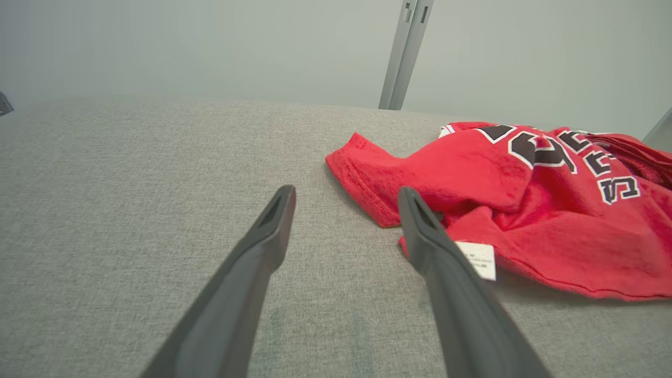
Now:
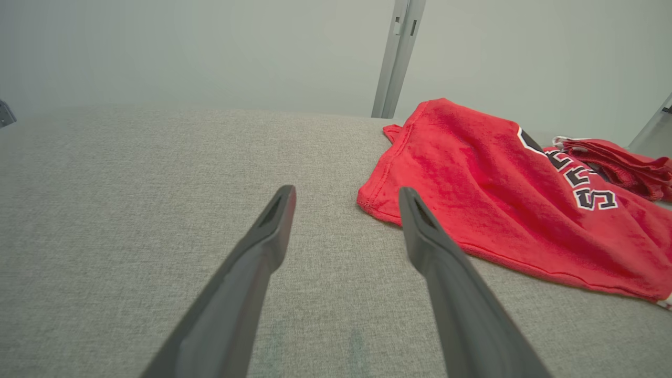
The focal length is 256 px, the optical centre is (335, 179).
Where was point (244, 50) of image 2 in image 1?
[247, 37]
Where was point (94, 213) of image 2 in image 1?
[86, 213]
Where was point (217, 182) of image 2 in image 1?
[219, 179]
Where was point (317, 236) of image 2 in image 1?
[329, 239]
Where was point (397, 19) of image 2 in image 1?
[407, 5]
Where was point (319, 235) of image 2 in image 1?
[331, 238]
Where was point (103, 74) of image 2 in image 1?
[101, 64]
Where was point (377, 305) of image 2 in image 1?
[397, 318]
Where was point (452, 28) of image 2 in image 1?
[465, 15]
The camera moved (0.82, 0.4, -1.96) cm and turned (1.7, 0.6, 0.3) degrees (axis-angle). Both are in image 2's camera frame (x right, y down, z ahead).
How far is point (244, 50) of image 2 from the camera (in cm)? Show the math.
Same point in image 1: (247, 37)
Lens distortion: small
With the camera's turn undone = (247, 37) rotated by (-1.7, -0.6, -0.3) degrees = (245, 47)
Shift in y = 47 - 50 = -3 px, too small to triangulate
Depth by eye: about 60.8 cm
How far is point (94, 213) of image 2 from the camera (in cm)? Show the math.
Same point in image 1: (86, 213)
Lens distortion: too large to triangulate
Depth by eye: about 19.8 cm
